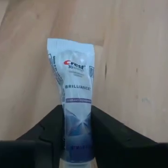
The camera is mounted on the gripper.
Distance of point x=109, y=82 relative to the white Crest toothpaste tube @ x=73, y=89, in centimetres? 3.7 cm
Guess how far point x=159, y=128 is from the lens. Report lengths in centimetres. 11.6 cm
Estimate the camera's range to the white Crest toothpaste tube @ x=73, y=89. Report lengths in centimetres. 9.5 cm
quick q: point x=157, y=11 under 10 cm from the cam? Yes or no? No
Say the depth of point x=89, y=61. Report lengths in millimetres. 108 mm
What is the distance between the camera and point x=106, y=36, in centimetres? 13.1 cm
